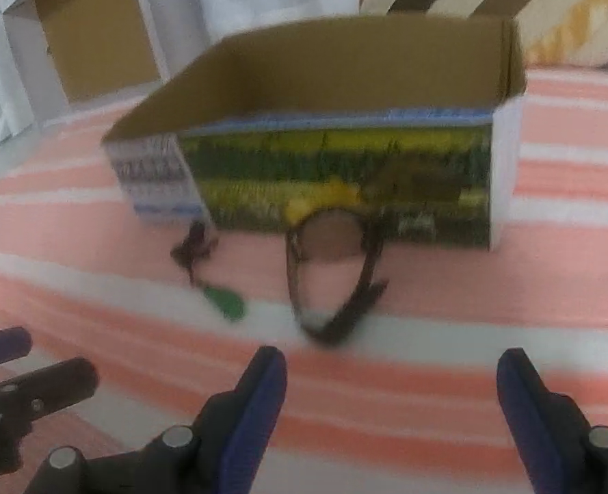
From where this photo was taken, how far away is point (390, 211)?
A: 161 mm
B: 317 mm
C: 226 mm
C
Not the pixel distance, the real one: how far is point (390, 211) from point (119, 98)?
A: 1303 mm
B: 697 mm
B
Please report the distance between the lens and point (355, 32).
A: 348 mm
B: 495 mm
A
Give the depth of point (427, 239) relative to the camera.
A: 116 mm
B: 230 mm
B
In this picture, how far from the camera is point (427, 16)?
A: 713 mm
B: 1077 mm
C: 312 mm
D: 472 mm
C
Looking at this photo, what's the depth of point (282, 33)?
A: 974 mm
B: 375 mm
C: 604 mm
B
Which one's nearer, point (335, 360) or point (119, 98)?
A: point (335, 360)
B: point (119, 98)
A
